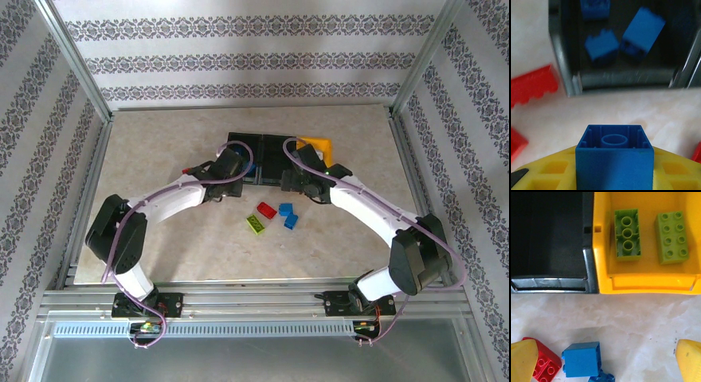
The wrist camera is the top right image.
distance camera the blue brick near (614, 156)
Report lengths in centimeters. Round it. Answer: Looks like 6cm.
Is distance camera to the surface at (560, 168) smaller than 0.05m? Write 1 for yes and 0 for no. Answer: 0
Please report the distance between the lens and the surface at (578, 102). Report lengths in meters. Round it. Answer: 0.18m.
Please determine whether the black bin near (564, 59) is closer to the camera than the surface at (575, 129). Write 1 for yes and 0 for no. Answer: 1
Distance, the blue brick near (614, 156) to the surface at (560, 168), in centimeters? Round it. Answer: Best guess: 3cm.
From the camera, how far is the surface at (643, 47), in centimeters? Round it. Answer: Estimated at 16cm.
